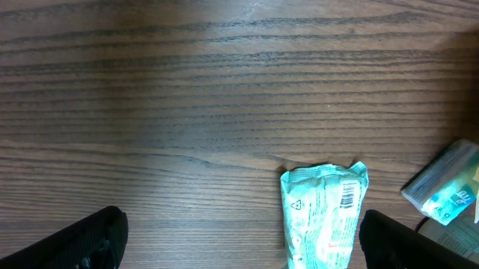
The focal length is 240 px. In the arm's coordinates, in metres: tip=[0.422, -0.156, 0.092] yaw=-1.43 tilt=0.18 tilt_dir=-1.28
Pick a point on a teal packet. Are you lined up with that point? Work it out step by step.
Teal packet: at (441, 191)
Going straight down, the gripper lands at: (216, 126)
Gap right in the image ≈ 0.200 m
Gap up in the image ≈ -0.065 m
Image right, in the arm's axes = (cos(yaw), sin(yaw)) = (cos(-1.43), sin(-1.43)) = (0.140, -0.990)
Image up, in the arm's axes = (-sin(yaw), cos(yaw)) = (0.990, 0.140)
Move = gap right × image right + gap up × image up = 0.200 × (0.140, -0.990) + (-0.065) × (0.990, 0.140) = (-0.036, -0.207) m
New position = tip + move = (0.422, -0.156) + (-0.036, -0.207) = (0.386, -0.363) m
Length of the move = √((-0.036)² + (-0.207)²) = 0.210 m
Lined up (within 0.02 m)? 0.210 ≥ 0.02, so no
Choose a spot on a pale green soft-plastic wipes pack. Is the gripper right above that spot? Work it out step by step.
Pale green soft-plastic wipes pack: at (323, 189)
Going straight down, the gripper lands at: (216, 126)
Gap right in the image ≈ 0.085 m
Gap up in the image ≈ -0.054 m
Image right, in the arm's axes = (cos(yaw), sin(yaw)) = (cos(-1.43), sin(-1.43)) = (0.140, -0.990)
Image up, in the arm's axes = (-sin(yaw), cos(yaw)) = (0.990, 0.140)
Move = gap right × image right + gap up × image up = 0.085 × (0.140, -0.990) + (-0.054) × (0.990, 0.140) = (-0.042, -0.092) m
New position = tip + move = (0.422, -0.156) + (-0.042, -0.092) = (0.380, -0.248) m
Length of the move = √((-0.042)² + (-0.092)²) = 0.101 m
Lined up (within 0.02 m)? 0.101 ≥ 0.02, so no
